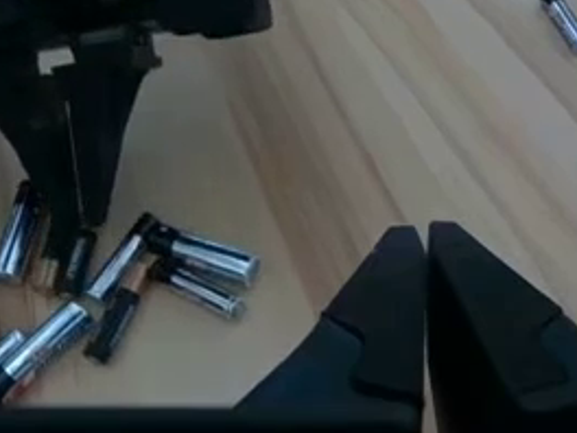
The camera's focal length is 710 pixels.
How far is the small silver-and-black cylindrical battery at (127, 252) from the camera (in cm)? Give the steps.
Actual size ~ 4.1 cm
Edges: (93, 298), (154, 218)
Apparent size = sqrt((154 - 93)**2 + (298 - 218)**2) = 101 px
Distance = focal length * actual size / apparent size = 710 * 4.1 / 101 = 28.8 cm
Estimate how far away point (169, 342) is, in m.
0.286
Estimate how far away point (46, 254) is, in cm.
31.3
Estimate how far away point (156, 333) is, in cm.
28.9
